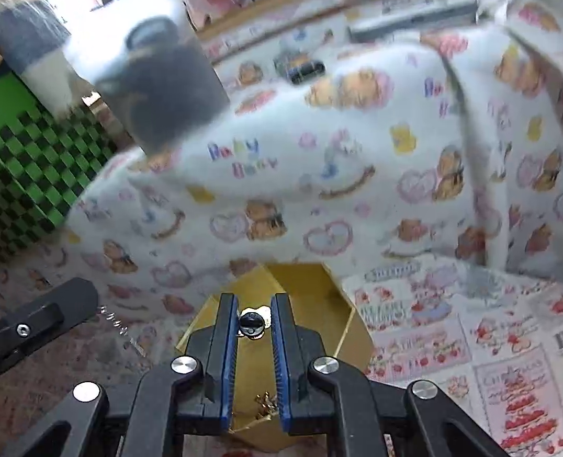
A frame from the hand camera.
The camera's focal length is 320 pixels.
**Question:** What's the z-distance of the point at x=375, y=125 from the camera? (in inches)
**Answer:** 6.6 in.

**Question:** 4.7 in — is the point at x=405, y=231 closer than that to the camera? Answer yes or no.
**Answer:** no

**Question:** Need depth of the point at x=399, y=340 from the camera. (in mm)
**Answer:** The depth is 187 mm.

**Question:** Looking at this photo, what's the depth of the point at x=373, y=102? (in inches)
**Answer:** About 6.3 in from the camera.

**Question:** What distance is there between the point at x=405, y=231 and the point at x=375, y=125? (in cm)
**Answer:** My estimate is 8.7 cm.

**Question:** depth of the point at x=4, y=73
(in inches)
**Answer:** 6.6 in, roughly.

